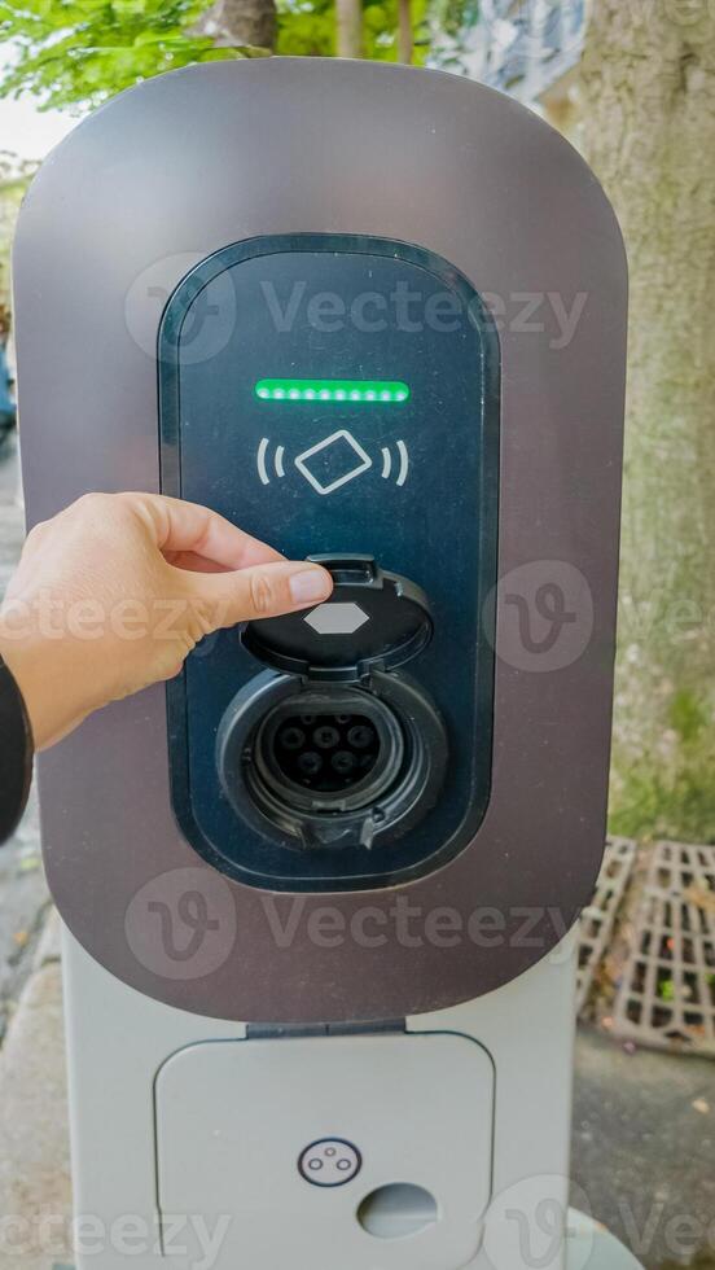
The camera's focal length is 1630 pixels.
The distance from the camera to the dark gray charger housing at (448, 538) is 65cm.
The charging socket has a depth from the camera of 67cm.
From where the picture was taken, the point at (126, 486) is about 63cm away.
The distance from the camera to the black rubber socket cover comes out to 63cm.
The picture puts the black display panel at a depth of 64cm.
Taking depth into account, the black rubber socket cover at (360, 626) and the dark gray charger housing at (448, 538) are 5cm apart.
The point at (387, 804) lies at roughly 66cm from the camera.
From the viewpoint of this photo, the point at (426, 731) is 65cm away.
